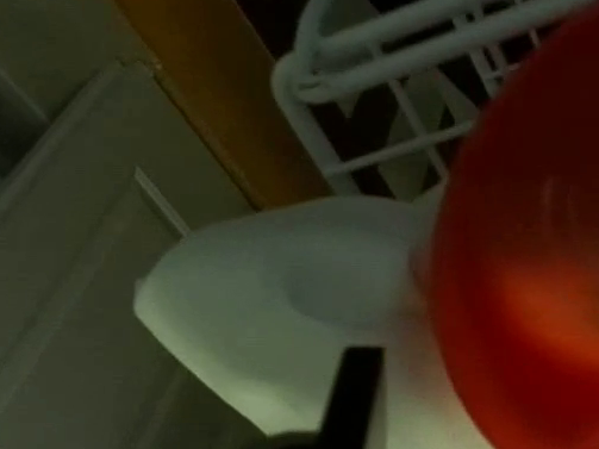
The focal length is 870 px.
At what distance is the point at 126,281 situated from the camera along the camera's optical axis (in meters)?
1.488

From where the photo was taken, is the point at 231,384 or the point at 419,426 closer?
the point at 419,426

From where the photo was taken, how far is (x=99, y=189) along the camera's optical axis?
1514 millimetres

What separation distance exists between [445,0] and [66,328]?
1247 millimetres

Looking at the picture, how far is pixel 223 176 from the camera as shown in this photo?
174.4cm

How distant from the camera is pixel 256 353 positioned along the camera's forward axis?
211 millimetres

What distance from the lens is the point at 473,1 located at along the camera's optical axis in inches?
7.92

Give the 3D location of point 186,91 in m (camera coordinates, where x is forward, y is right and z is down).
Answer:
(0.512, -0.061, -0.074)

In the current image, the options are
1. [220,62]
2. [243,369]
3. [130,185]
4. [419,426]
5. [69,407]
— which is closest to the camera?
[419,426]

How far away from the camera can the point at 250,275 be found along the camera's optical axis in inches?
8.13

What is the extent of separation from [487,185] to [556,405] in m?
0.051

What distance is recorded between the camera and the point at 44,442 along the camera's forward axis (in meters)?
1.283

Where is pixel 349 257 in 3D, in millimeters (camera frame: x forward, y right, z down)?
(197, 11, 8)

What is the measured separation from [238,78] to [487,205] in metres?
0.337

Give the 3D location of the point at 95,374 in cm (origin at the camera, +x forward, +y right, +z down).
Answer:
(138.4, -30.2, 23.0)

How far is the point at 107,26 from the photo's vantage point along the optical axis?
5.420 ft

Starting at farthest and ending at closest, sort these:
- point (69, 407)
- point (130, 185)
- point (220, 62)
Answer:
point (130, 185)
point (69, 407)
point (220, 62)

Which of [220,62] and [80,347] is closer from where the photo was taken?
[220,62]

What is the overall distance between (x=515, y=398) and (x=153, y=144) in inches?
58.92

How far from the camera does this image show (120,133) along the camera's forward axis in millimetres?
1589

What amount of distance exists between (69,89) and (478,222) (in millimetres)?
1683

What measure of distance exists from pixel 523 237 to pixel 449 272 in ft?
0.063
